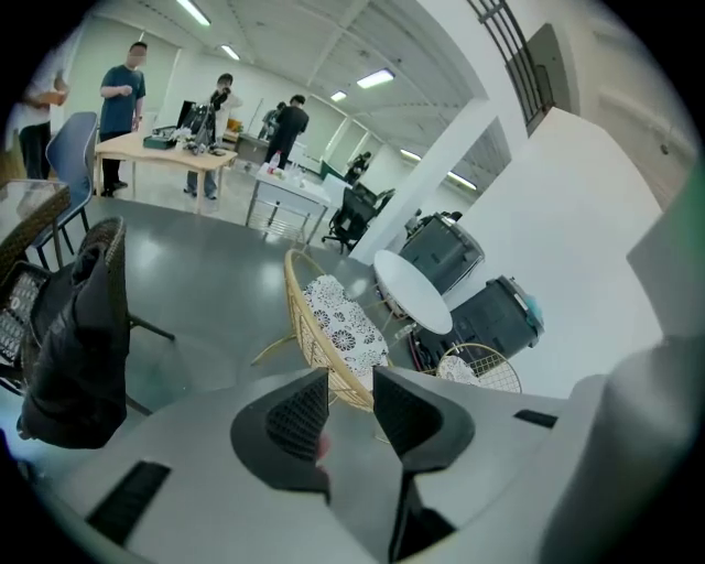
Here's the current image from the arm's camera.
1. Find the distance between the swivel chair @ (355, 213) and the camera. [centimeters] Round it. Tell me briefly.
The distance between the lens and the swivel chair @ (355, 213) is 211 cm.
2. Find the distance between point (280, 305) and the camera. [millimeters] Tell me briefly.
The estimated depth of point (280, 305) from the camera is 1066 mm.
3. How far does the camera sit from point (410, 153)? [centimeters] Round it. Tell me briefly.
The estimated depth of point (410, 153) from the camera is 467 cm.
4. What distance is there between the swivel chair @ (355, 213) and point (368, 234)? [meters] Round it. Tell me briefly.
The distance separating the swivel chair @ (355, 213) and point (368, 234) is roughly 0.37 m.
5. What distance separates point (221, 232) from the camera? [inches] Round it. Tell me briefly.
The depth of point (221, 232) is 46 in.
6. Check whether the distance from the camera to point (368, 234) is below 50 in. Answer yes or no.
no
